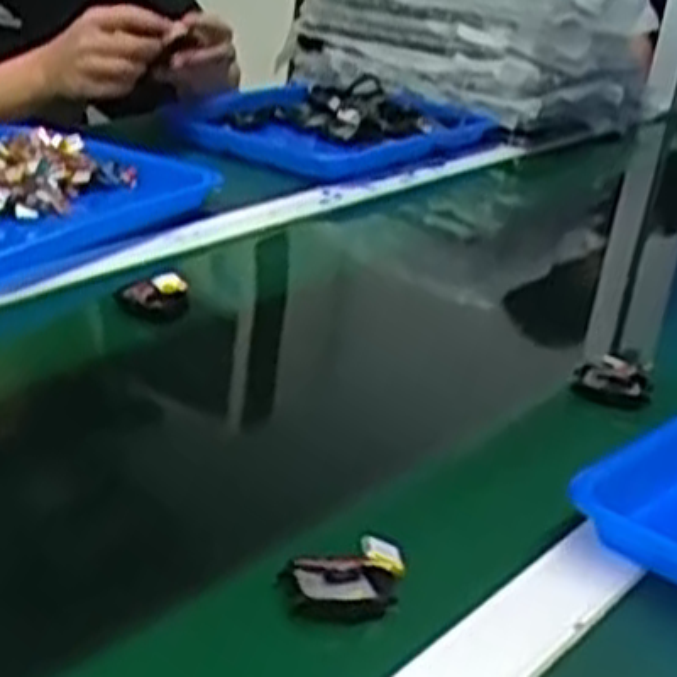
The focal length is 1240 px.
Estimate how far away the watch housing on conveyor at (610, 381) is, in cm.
81.6
